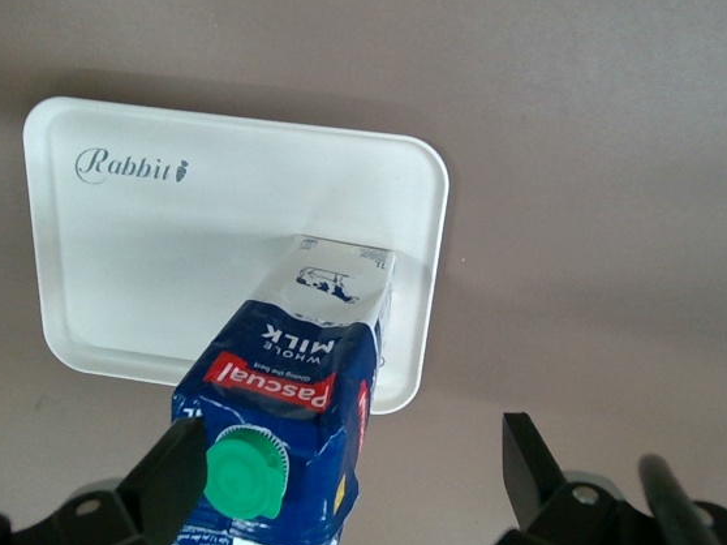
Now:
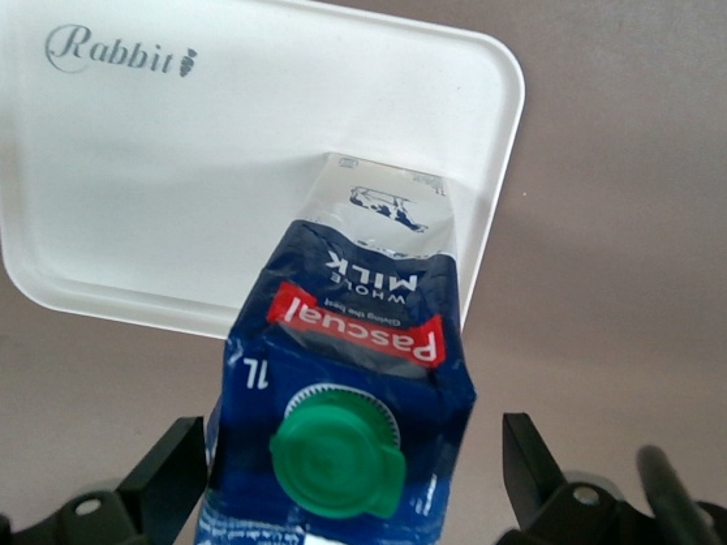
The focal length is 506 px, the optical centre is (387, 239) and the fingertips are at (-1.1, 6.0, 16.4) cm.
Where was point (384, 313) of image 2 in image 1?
[300, 371]
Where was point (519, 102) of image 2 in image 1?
[445, 188]
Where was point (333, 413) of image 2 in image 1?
[238, 445]
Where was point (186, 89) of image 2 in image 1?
[181, 191]
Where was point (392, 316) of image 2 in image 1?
[306, 373]
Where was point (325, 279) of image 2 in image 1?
[258, 347]
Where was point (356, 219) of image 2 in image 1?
[298, 296]
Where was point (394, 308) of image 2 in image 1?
[309, 367]
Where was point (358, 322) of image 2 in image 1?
[276, 379]
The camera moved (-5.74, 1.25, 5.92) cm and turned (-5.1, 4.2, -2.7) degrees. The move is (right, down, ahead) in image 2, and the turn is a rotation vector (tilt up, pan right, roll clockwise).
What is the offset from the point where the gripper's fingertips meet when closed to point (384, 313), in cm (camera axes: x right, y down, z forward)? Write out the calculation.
Same point in image 1: (300, 371)
Lens distortion: small
With the camera's turn undone = (300, 371) rotated by (5.1, -4.2, 2.7) degrees = (258, 320)
Parallax in x = 258 - 384 = -126 px
Pixels from centre = 258 - 387 = -129 px
Depth = (focal length × move right - pixels from centre × move ahead) / parallax = (506 × (-5.74) - (-129) × 5.92) / (-126) = (-2904.44 - (-763.68)) / (-126) = -2140.76 / (-126) = 17.0 cm
Right of the camera = (x - centre x) × depth / focal length = (384 - 387) × 17.0 / 506 = -0.1 cm
Down from the camera = (y - centre y) × depth / focal length = (313 - 239) × 17.0 / 506 = 2.5 cm
From the fingertips = (right, down, depth) - fingertips = (-0.1, 2.5, 17.0) - (-1.1, 6.0, 16.4) = (1.0, -3.5, 0.6) cm
Between the fingers? no
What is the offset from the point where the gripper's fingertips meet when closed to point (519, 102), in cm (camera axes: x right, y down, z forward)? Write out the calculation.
Same point in image 1: (445, 188)
Lens distortion: small
With the camera's turn undone = (445, 188) rotated by (5.1, -4.2, 2.7) degrees = (412, 144)
Parallax in x = 412 - 519 = -107 px
Pixels from centre = 412 - 387 = 25 px
Depth = (focal length × move right - pixels from centre × move ahead) / parallax = (506 × (-5.74) - 25 × 5.92) / (-107) = (-2904.44 - 148) / (-107) = -3052.44 / (-107) = 28.5 cm
Right of the camera = (x - centre x) × depth / focal length = (519 - 387) × 28.5 / 506 = 7.4 cm
Down from the camera = (y - centre y) × depth / focal length = (102 - 239) × 28.5 / 506 = -7.7 cm
From the fingertips = (right, down, depth) - fingertips = (7.4, -7.7, 28.5) - (-1.1, 6.0, 16.4) = (8.5, -13.7, 12.1) cm
Between the fingers? no
